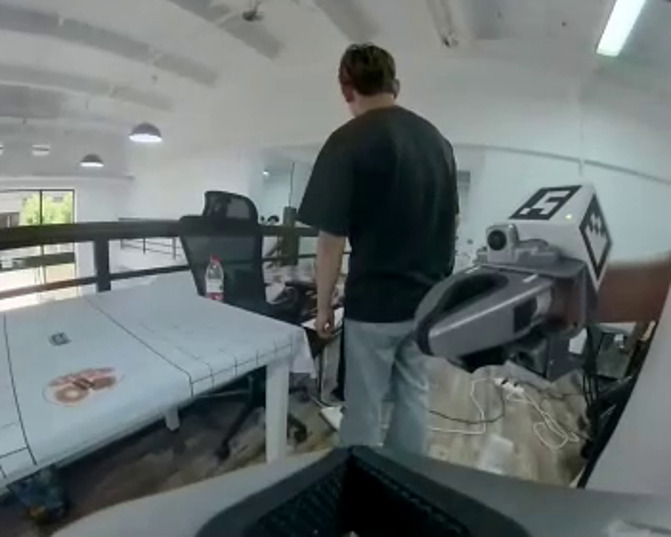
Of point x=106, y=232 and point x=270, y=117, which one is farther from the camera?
Point x=270, y=117.

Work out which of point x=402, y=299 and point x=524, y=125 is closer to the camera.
Point x=402, y=299.

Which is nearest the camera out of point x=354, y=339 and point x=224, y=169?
Point x=354, y=339.

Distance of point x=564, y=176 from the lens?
Approx. 2.71 m.

